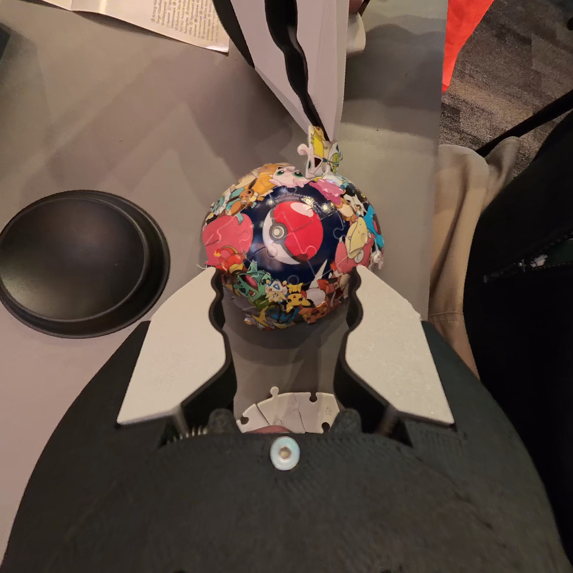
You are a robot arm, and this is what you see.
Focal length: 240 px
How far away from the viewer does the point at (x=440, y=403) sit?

6.2 cm

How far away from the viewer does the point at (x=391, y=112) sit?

21.9 cm

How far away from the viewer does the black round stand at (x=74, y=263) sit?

13.5 cm

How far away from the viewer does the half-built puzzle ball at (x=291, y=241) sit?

12.7 cm

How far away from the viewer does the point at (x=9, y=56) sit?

15.2 cm

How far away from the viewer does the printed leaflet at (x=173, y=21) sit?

17.9 cm

